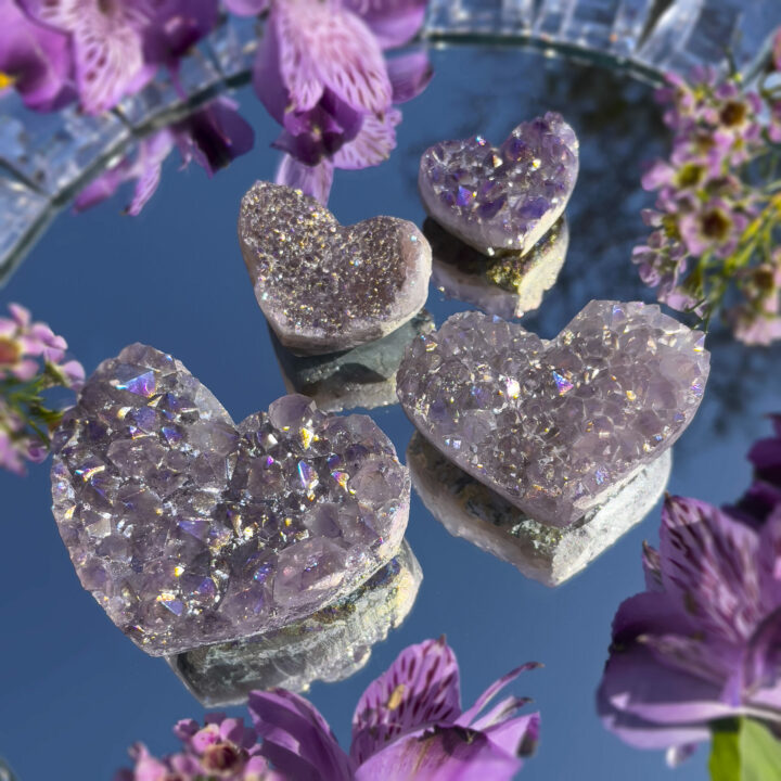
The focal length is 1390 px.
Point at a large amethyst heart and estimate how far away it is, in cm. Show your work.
Location: (218, 503)
Edge pixels: (52, 477), (400, 533)
Size in the image = √((400 − 52)² + (533 − 477)²) = 352 px
Physical size ≈ 6.3 cm
Distance from the camera = focal length × physical size / size in the image = 1390 × 6.3 / 352 = 24.9 cm
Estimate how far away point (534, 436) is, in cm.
25.4
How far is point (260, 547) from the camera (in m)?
0.246
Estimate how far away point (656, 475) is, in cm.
27.2
